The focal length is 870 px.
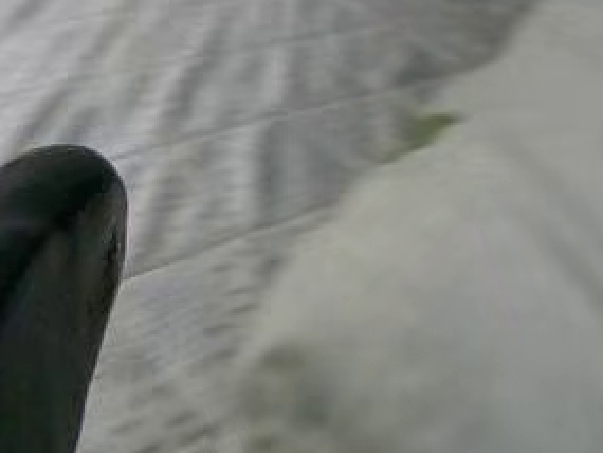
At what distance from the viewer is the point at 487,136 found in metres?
0.33

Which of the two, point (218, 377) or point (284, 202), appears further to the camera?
point (284, 202)

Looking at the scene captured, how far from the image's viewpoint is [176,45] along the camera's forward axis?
65.6 cm

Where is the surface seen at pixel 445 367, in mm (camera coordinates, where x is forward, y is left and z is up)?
(270, -45, -43)

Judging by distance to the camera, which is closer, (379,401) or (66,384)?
(66,384)

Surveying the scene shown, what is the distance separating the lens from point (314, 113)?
59.7 centimetres

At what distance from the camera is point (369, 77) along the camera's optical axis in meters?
0.65

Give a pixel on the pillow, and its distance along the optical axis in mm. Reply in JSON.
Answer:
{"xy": [561, 286], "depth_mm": 264}

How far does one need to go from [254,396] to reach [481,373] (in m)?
0.10

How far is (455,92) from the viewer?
0.39m

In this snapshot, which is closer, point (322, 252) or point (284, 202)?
point (322, 252)

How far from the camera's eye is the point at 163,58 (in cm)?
63.7

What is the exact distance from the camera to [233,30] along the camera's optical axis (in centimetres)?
69.1

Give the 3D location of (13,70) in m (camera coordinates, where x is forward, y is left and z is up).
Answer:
(0.596, 0.198, 0.108)

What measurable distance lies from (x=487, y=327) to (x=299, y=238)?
0.22m

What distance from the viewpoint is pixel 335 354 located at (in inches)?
11.52

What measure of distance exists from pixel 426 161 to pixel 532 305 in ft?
0.30
